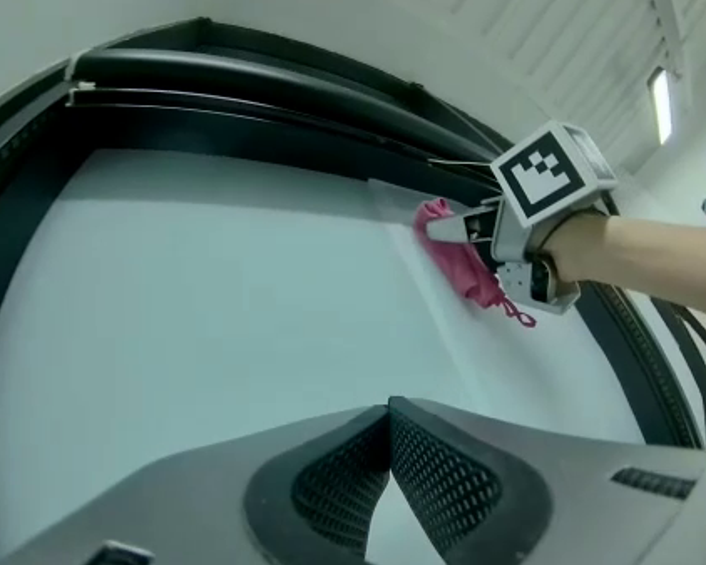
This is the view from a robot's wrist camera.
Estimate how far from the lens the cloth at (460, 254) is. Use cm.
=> Estimated at 27.8 cm.
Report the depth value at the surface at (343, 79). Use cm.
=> 91.5 cm, roughly.
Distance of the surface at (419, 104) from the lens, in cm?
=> Depth: 95.7 cm.
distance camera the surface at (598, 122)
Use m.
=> Estimated at 1.396 m.
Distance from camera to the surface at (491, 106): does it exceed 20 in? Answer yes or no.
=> Yes.
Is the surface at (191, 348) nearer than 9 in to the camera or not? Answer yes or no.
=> Yes.
